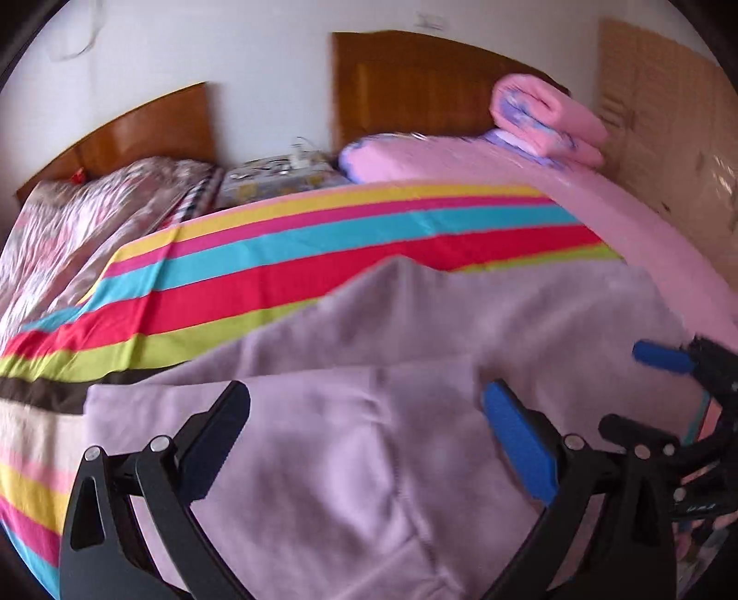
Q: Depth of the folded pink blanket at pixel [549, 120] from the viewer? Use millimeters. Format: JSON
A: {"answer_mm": 942}
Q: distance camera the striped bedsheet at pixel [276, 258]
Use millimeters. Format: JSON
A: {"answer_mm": 303}
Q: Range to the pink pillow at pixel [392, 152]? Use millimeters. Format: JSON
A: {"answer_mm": 969}
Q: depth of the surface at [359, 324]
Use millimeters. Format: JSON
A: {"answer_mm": 213}
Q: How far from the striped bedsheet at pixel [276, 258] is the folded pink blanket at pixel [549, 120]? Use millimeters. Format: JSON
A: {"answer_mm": 1420}
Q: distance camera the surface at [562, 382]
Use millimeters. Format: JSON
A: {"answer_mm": 176}
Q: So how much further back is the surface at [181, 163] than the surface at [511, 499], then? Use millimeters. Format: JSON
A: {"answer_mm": 925}
